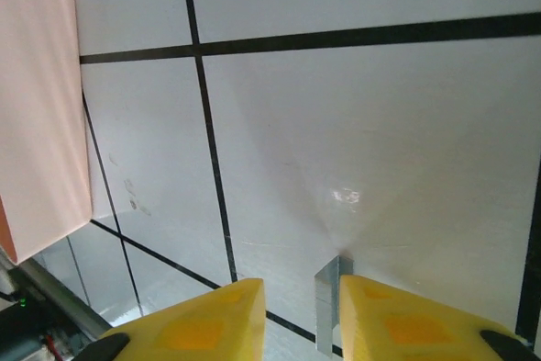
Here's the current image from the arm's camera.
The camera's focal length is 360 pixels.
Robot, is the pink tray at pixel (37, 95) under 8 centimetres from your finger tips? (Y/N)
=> N
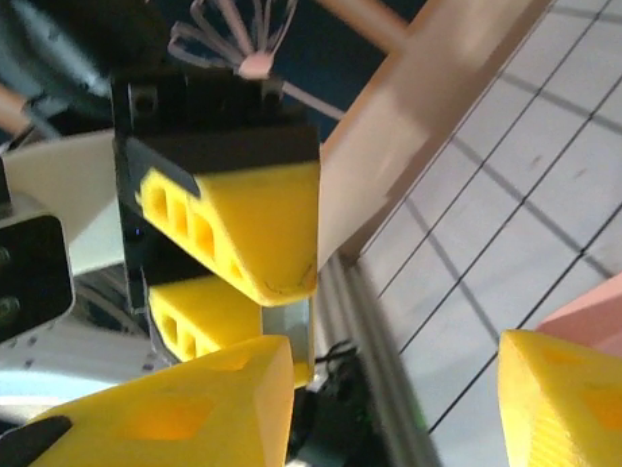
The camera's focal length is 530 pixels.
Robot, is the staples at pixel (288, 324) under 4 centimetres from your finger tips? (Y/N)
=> N
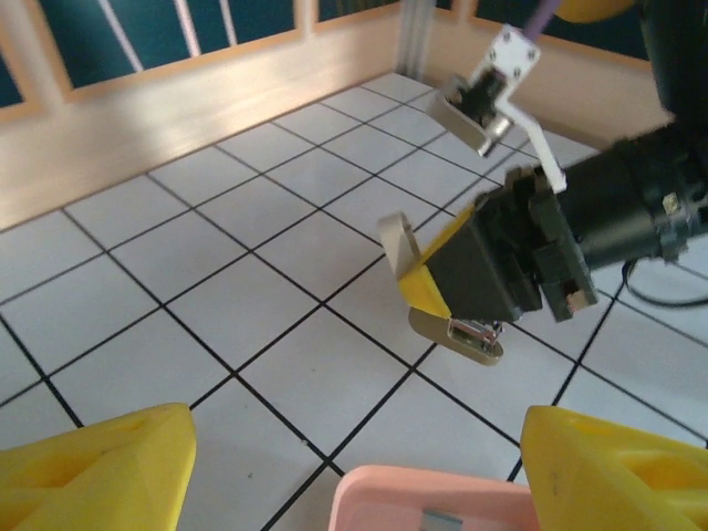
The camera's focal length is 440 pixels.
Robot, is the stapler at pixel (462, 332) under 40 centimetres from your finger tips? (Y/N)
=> Y
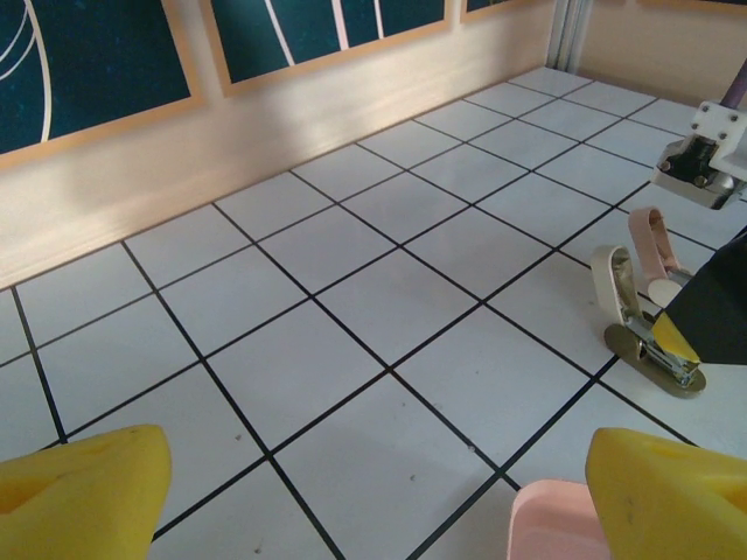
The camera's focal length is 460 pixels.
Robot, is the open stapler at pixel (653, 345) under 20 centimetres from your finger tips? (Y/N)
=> N
